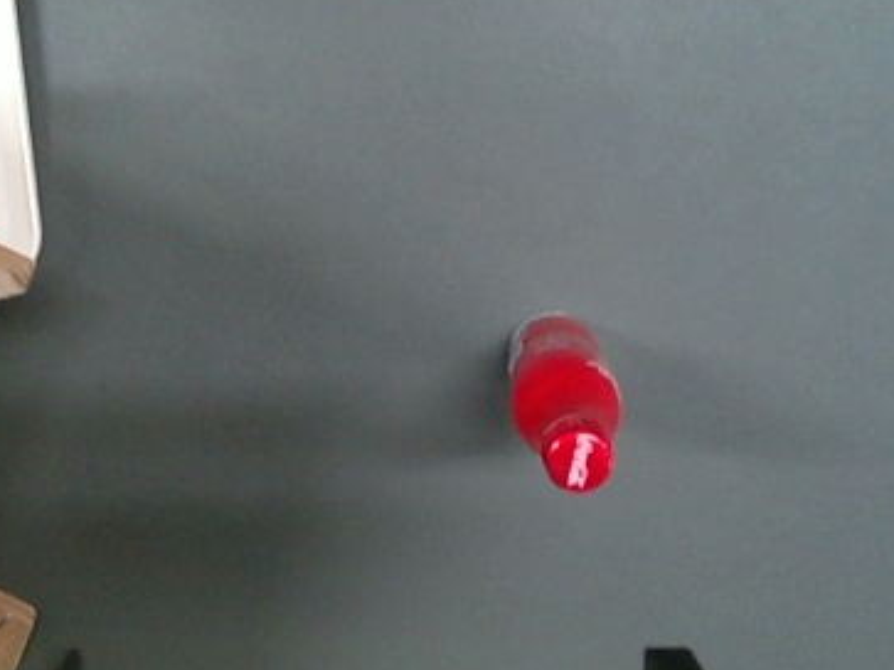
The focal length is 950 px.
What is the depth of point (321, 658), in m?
0.62
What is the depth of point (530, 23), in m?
0.53
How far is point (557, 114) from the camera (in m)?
0.54
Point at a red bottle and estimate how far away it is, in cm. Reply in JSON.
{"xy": [565, 410], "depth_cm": 41.3}
